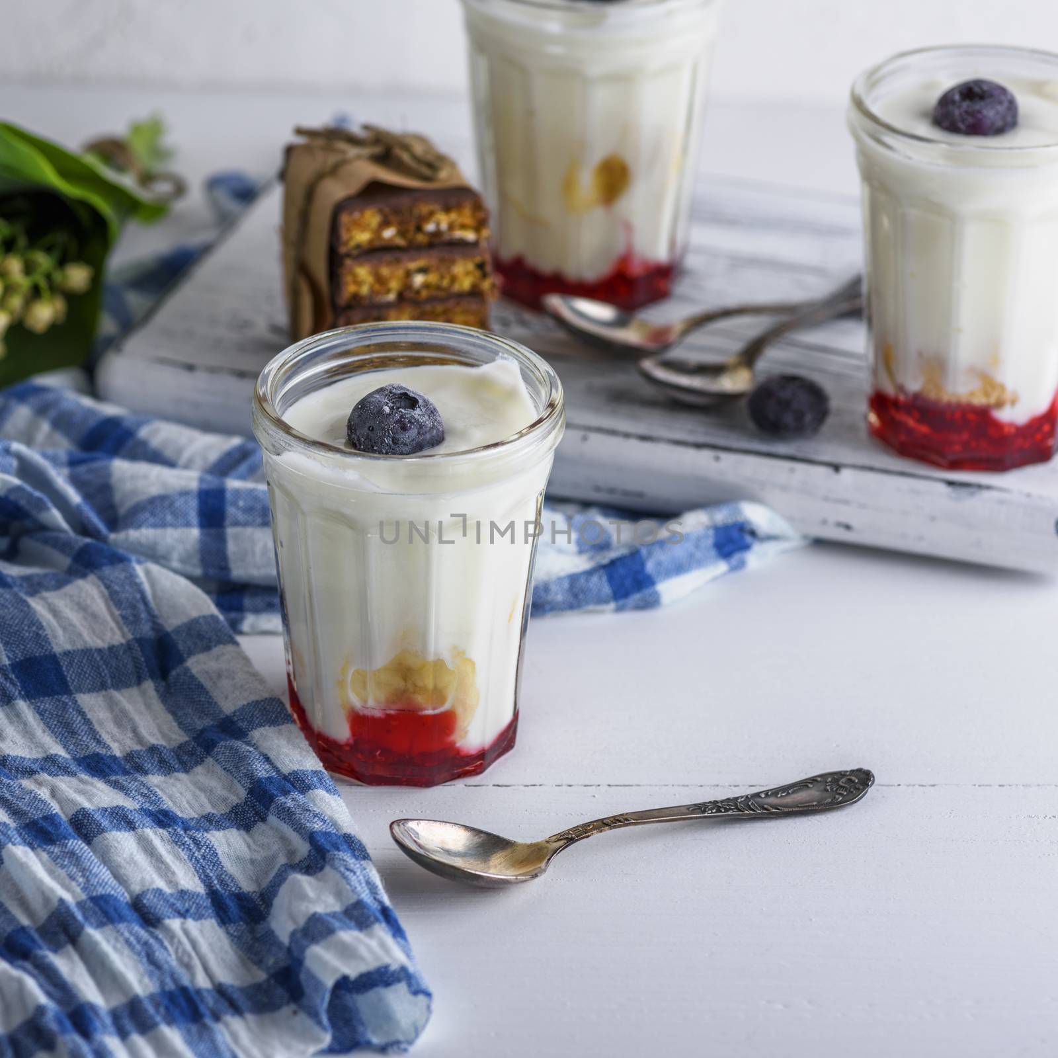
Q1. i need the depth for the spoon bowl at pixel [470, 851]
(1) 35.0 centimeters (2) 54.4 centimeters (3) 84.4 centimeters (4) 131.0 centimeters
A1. 2

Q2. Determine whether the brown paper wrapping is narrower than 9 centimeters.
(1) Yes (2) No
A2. 1

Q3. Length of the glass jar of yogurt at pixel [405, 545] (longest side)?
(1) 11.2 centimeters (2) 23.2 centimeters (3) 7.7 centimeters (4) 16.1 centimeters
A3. 1

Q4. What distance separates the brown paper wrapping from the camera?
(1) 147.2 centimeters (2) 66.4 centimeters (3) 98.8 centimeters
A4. 2

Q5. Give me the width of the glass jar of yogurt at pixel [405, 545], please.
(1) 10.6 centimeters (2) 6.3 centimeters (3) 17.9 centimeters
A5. 2

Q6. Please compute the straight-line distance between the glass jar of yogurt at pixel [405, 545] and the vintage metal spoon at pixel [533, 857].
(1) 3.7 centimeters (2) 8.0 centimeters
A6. 2

